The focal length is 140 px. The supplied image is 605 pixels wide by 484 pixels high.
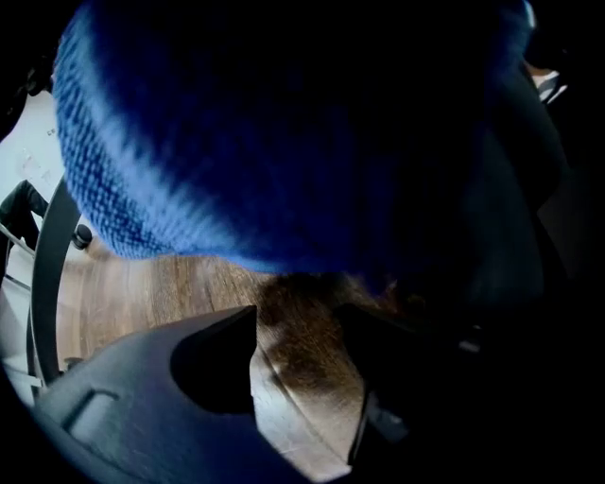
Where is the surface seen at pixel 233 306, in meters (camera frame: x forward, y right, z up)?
(0.113, -0.059, -0.061)

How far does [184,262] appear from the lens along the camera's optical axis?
0.14 m

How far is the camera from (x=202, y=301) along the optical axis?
0.11 meters

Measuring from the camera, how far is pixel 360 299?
113 mm

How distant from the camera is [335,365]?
0.284ft

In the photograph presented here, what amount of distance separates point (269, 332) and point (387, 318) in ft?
0.29

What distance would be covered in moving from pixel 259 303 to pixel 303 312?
39 mm

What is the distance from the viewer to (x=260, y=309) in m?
0.11

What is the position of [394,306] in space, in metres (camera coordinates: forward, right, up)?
(0.107, 0.085, -0.062)

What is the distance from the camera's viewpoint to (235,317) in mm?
65

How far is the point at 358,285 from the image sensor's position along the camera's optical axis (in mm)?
120

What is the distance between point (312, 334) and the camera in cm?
10.1

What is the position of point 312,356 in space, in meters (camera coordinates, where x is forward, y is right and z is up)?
(0.091, 0.009, -0.092)

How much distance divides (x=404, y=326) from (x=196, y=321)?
0.09 m

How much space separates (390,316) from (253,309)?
79 millimetres

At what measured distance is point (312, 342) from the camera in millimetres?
97
